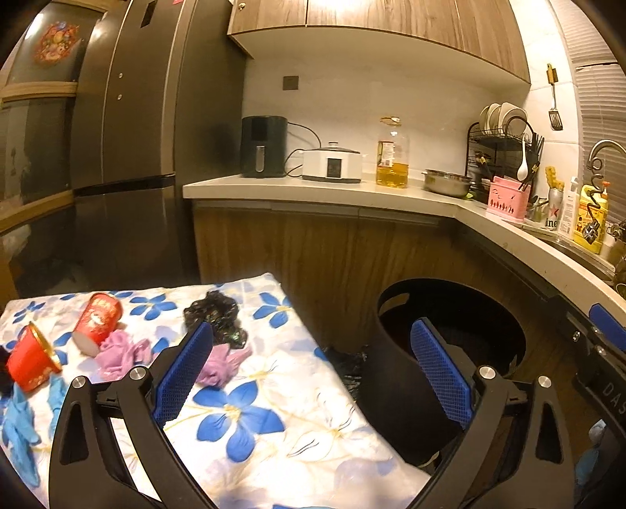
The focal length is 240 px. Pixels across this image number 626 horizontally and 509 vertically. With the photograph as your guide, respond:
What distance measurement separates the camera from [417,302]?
0.380m

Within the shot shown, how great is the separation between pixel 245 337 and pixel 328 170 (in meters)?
0.793

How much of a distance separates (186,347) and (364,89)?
140.8 cm

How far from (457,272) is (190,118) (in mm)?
1123

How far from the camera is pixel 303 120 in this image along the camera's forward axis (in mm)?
1167

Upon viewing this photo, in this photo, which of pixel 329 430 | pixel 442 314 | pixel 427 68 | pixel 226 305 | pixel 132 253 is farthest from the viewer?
pixel 427 68

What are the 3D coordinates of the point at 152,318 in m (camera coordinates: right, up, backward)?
(-0.264, -0.103, -0.328)

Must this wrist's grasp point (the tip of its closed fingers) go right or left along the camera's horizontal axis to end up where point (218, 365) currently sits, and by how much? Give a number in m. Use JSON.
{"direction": "left", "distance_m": 0.103}

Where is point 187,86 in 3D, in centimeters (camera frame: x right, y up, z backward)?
(-45.9, 62.7, -64.4)

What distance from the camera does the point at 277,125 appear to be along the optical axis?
1.020 m

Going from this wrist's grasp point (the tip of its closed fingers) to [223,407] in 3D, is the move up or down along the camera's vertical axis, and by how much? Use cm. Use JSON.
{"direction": "down", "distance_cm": 12.8}

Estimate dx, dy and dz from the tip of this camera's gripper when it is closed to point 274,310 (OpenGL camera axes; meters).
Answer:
(-0.064, -0.059, -0.281)

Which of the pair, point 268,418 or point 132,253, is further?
point 132,253

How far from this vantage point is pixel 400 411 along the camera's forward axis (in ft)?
0.743

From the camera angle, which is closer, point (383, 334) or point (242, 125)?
point (383, 334)

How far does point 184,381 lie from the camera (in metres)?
0.074

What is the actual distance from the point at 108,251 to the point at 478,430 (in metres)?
1.220

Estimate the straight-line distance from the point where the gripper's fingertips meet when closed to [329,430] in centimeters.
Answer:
16.6

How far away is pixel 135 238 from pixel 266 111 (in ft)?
3.118

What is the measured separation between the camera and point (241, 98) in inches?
44.01

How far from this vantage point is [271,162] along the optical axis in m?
1.042

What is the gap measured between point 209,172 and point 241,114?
0.482 metres

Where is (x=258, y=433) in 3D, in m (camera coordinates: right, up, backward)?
(-0.053, -0.175, -0.189)

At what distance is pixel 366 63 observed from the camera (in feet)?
3.285

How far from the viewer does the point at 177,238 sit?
79.8 cm

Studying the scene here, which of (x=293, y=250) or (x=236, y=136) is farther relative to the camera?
(x=236, y=136)

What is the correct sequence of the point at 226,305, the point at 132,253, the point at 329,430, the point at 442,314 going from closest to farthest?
the point at 329,430
the point at 226,305
the point at 442,314
the point at 132,253
